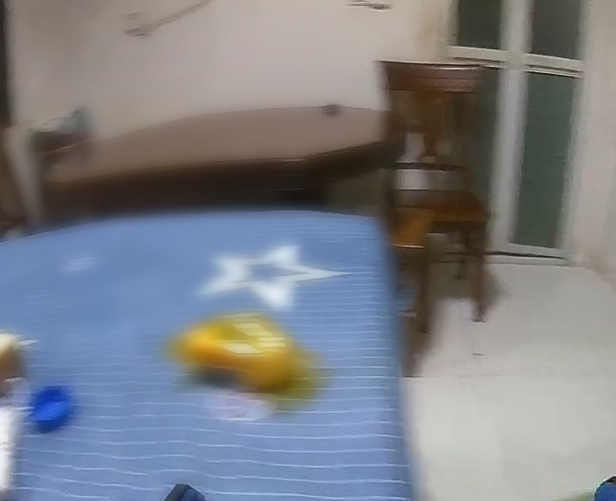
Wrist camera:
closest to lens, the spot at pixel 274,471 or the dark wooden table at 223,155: The spot at pixel 274,471
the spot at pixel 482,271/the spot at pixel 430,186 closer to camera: The spot at pixel 482,271
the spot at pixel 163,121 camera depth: 7.6 ft
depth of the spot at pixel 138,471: 1.0 ft
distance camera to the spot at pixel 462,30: 6.9 ft
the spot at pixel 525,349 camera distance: 5.3 ft
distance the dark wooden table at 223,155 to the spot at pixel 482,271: 3.5 ft
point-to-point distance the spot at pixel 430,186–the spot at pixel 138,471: 6.9 ft
